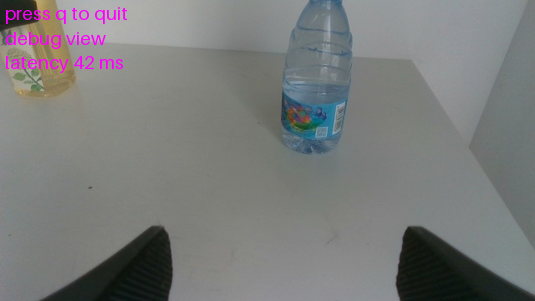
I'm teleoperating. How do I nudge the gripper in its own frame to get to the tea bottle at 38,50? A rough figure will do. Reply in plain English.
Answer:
270 mm left, 27 mm up and 345 mm forward, relative to the hand.
